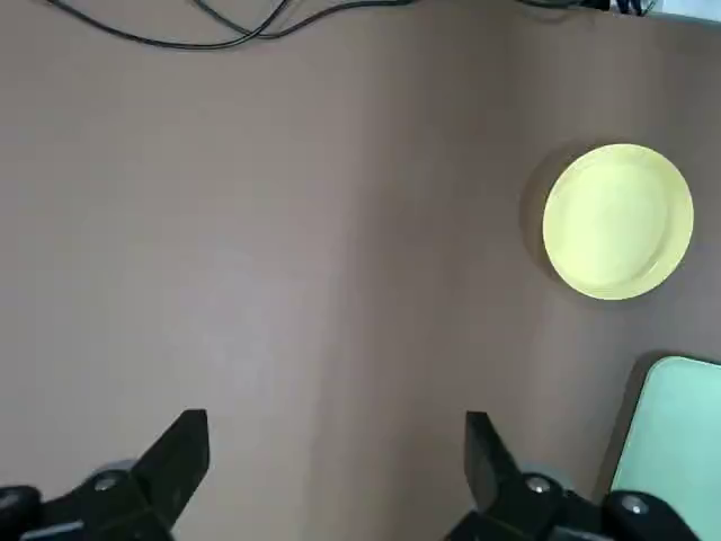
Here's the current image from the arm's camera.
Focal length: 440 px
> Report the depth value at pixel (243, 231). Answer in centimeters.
Approx. 52.2 centimeters.
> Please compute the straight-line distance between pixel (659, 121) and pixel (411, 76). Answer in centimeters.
Approx. 30.7 centimeters.
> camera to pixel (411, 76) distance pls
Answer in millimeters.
Approx. 509 millimeters.
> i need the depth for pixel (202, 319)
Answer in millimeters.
Approx. 532 millimeters.
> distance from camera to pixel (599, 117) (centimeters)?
Approx. 52.3 centimeters.
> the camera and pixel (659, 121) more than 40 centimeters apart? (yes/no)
Yes.
